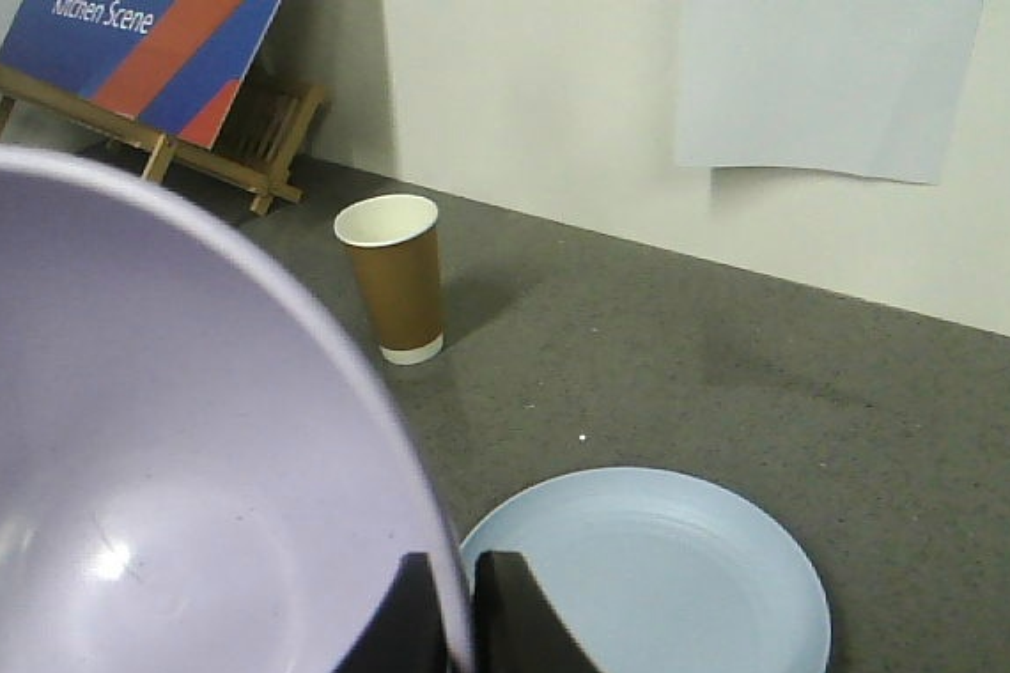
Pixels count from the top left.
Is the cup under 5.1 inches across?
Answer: Yes
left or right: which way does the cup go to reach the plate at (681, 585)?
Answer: Right
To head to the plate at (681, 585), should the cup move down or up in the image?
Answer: Down
